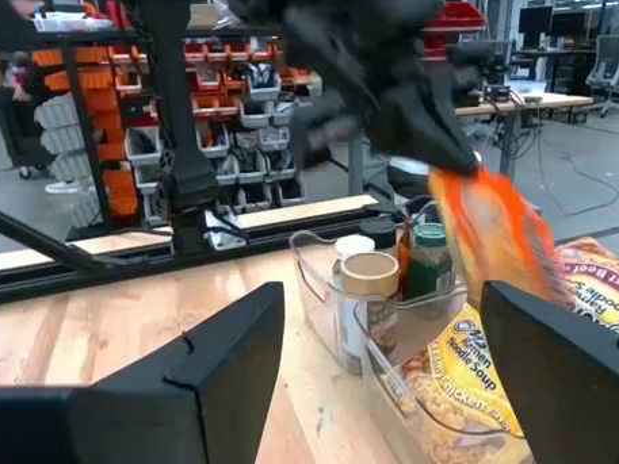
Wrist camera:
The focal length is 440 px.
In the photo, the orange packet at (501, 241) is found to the right of the gripper.
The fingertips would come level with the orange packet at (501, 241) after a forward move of 0.163 metres.
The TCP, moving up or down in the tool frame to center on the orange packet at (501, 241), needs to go 0.055 metres down.
